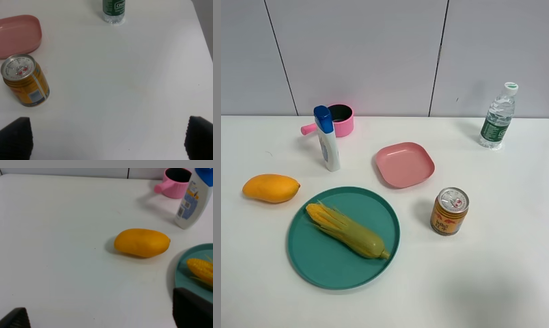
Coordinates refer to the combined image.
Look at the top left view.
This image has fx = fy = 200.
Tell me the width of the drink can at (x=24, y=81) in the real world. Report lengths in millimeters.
61 mm

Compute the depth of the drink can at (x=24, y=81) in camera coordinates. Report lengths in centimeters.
33.6 cm

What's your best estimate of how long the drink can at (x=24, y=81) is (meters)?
0.103 m

